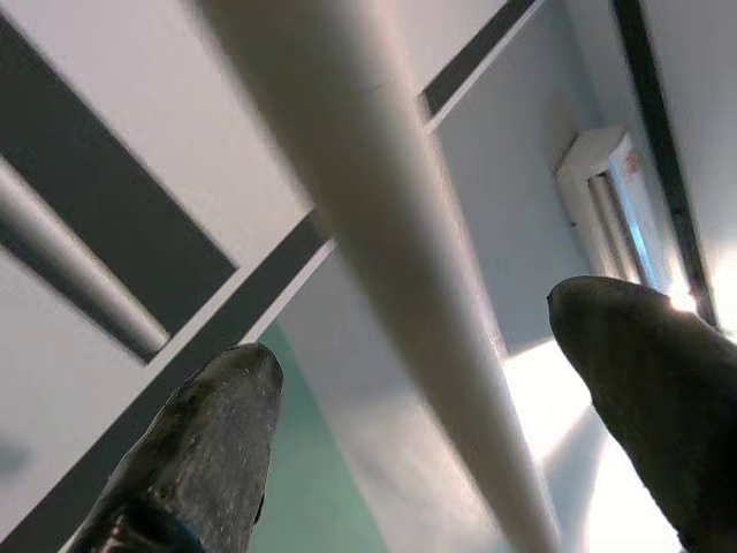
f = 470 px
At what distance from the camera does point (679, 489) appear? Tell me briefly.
Looks like 0.067 m.

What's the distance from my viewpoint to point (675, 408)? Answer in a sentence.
I'd say 0.067 m.

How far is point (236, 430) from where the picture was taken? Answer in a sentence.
It's 0.075 m away.

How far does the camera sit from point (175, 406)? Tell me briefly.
Close to 0.068 m.

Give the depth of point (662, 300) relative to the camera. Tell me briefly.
Close to 0.077 m.

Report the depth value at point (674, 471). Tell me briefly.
0.067 m from the camera.

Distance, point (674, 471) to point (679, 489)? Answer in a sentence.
My estimate is 0.002 m.

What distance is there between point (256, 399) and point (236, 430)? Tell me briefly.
About 0.009 m.

